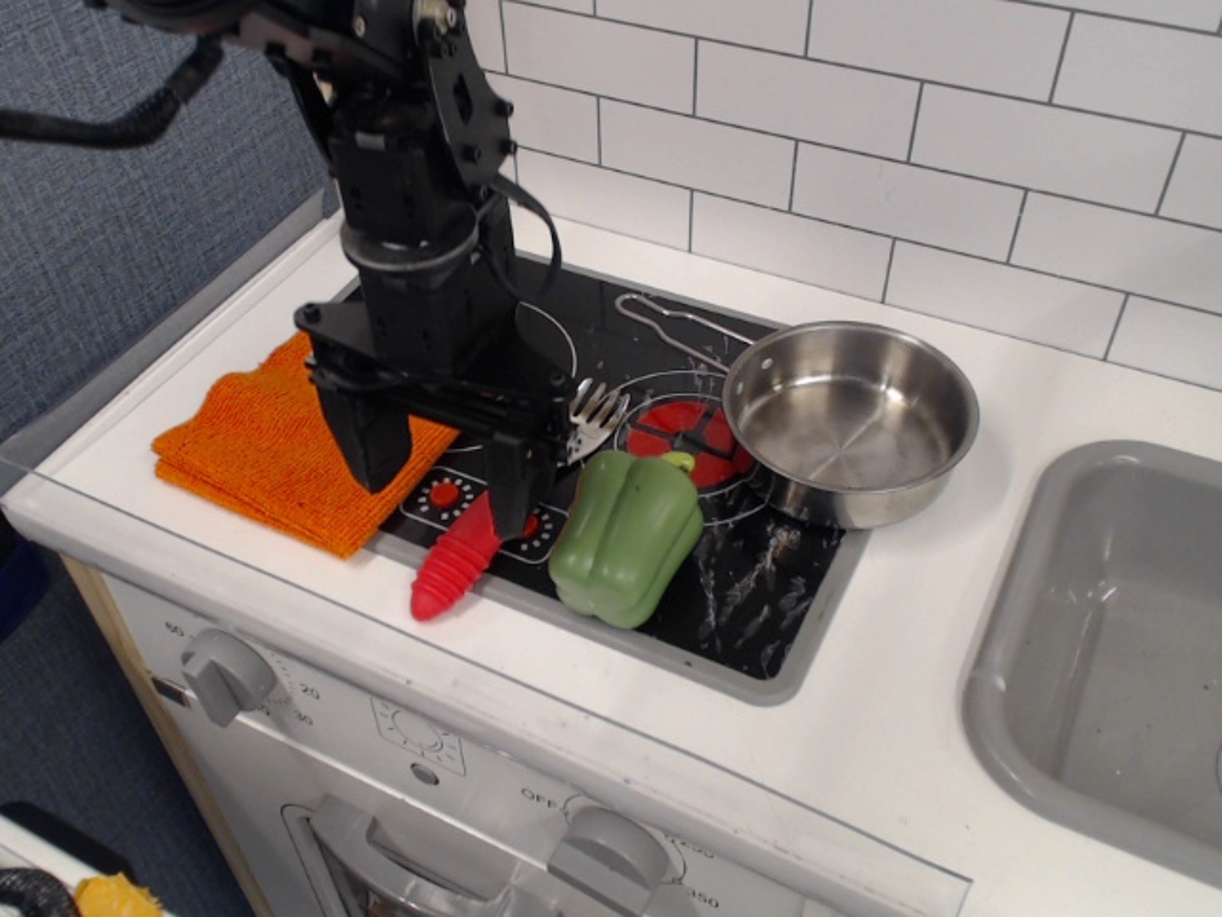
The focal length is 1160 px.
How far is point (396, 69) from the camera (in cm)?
28.4
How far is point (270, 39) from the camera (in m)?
0.27
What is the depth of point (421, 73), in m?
0.30
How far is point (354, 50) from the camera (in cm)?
26.5
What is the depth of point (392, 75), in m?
0.29
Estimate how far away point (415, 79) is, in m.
0.30
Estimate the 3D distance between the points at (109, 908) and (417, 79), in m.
0.21
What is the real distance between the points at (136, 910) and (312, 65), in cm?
20.9
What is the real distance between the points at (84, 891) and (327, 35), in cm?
20.4
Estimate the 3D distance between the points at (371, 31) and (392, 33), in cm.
1.0
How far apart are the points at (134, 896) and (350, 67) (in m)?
0.20
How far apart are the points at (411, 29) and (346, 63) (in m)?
0.02
